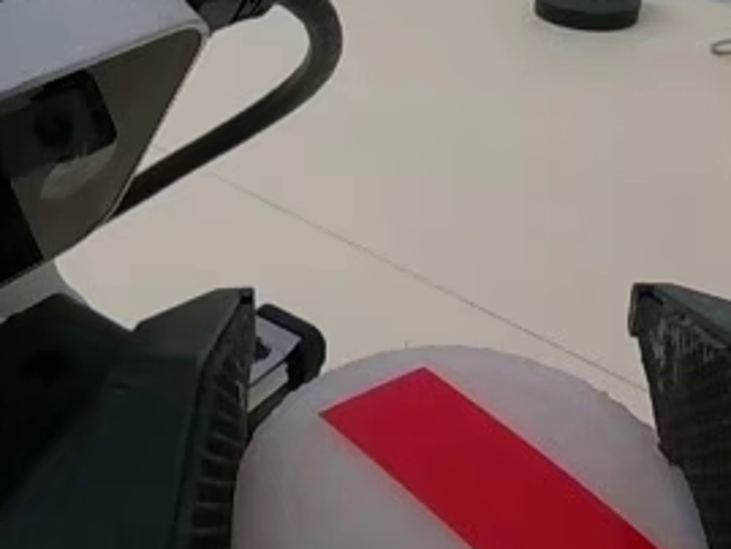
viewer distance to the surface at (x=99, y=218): 141 mm
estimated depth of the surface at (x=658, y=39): 627 mm
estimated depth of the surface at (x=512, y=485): 87 mm
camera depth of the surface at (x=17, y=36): 98 mm
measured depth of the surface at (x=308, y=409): 95 mm
